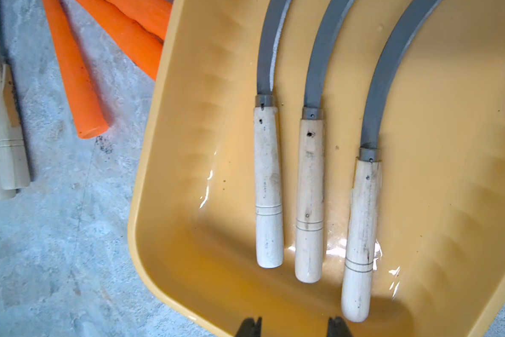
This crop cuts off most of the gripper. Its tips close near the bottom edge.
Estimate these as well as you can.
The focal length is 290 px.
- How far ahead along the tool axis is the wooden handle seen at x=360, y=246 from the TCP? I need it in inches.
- 4.7 inches.
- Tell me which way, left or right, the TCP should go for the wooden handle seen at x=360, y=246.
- Right.
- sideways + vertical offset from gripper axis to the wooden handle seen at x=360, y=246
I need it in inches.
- Right: 2.3 inches, down: 2.6 inches.
